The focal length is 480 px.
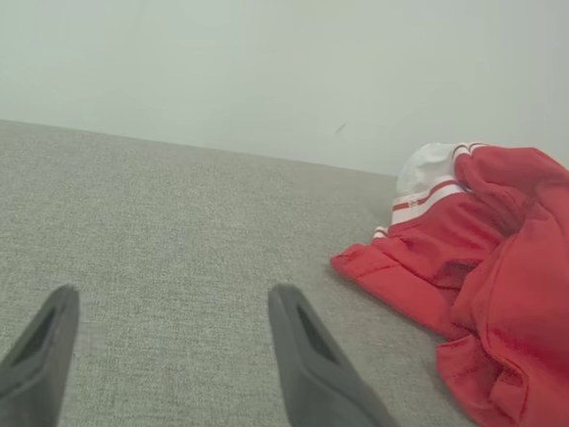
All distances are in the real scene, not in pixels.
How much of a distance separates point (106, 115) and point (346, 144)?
0.322 m

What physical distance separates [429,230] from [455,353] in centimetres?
8.7

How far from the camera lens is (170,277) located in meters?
0.256

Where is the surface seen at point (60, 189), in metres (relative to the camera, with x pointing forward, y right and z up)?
(0.310, -0.151, 0.019)

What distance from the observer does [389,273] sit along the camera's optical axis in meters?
0.291

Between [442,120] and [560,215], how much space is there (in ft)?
1.490

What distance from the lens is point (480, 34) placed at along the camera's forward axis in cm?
67.9

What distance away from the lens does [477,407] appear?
0.235m

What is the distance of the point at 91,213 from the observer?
11.47 inches

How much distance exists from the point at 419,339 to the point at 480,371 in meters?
0.035

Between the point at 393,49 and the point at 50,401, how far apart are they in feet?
2.140

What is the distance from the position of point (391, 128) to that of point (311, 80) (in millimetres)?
130

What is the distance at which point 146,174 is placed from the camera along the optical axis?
0.365 m

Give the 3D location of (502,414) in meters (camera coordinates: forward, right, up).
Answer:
(0.234, 0.100, -0.093)

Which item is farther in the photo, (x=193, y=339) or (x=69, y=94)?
(x=69, y=94)

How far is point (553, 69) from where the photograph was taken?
0.720 m

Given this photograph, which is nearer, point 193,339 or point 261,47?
point 193,339

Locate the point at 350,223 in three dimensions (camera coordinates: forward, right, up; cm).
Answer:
(37.2, 4.6, -0.9)

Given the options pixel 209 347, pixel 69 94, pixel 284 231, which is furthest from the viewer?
pixel 69 94

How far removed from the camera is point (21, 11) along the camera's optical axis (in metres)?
0.537

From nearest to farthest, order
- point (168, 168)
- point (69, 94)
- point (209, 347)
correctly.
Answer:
point (209, 347)
point (168, 168)
point (69, 94)

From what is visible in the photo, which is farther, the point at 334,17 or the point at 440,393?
the point at 334,17

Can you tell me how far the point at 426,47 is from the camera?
671 mm
